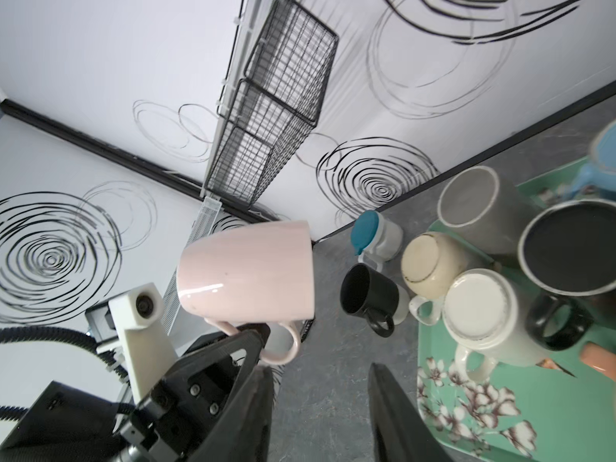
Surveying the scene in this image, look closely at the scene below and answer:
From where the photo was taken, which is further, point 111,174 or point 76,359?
point 111,174

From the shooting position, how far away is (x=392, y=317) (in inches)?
16.98

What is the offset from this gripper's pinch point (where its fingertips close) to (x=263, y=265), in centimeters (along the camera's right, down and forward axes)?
(-3.7, -2.6, 10.2)

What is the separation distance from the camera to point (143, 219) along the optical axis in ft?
2.669

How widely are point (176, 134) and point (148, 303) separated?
0.575 meters

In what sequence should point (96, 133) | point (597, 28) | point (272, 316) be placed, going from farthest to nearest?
point (96, 133) → point (597, 28) → point (272, 316)

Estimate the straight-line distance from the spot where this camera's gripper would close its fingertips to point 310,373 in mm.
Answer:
643

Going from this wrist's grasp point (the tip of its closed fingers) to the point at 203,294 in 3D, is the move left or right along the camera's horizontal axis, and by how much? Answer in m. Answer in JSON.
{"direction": "left", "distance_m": 0.083}

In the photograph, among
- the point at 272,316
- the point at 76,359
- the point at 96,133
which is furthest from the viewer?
the point at 96,133

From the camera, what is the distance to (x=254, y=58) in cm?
40.2

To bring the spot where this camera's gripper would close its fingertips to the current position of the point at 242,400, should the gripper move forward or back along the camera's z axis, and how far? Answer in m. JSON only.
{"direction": "back", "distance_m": 0.021}

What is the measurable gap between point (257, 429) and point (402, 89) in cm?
47.8

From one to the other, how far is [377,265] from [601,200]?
370mm

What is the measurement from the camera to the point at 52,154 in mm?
756

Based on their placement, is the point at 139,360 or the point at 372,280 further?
the point at 372,280

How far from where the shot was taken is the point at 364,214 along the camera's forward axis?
558 millimetres

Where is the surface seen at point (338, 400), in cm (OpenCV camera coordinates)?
(6.5, 33.0, 53.6)

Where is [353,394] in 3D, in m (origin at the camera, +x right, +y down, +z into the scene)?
(0.090, 0.300, 0.503)

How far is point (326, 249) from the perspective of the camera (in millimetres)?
864

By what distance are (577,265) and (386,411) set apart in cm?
22.8

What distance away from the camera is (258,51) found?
0.389 metres

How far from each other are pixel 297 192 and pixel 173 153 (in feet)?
1.216

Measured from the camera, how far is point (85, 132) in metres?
0.795

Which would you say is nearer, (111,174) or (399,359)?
(399,359)

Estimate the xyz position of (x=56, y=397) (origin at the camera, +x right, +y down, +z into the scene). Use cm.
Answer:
(-20.5, 12.8, 22.2)

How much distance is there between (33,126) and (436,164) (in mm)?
1061

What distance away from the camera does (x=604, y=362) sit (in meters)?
0.189
